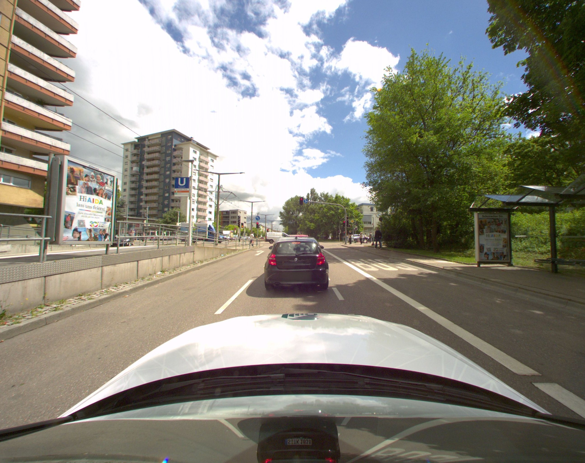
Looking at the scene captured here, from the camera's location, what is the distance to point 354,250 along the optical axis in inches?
774

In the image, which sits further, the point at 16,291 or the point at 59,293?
the point at 59,293

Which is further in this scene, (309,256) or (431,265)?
(431,265)

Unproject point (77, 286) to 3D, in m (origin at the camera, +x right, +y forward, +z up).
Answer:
(-4.86, 4.86, -1.23)

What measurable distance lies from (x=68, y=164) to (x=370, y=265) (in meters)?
10.4

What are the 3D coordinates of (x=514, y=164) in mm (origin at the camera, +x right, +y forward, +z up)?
(23804, 23873, 7096)

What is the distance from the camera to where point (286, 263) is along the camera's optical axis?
543 cm

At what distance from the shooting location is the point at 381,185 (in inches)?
641

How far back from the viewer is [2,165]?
19.7 metres

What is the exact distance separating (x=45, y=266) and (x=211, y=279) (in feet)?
12.1

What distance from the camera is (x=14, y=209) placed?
71.0 feet

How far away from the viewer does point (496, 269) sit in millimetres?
7965

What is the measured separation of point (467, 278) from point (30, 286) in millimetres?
10768

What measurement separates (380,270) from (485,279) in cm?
318

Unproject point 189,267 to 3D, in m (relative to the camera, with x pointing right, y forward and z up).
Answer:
(-4.46, 9.07, -1.53)

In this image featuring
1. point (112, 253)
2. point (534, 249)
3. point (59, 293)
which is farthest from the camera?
point (534, 249)

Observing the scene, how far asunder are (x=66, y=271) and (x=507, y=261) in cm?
1649

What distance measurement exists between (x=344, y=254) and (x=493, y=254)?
8024 millimetres

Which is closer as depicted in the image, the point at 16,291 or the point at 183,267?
the point at 16,291

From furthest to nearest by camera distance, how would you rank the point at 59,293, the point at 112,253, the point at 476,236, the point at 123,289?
the point at 476,236
the point at 112,253
the point at 123,289
the point at 59,293

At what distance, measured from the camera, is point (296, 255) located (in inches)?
213

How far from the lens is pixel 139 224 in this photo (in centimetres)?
697

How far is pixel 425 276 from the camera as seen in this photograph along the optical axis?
7.42 meters
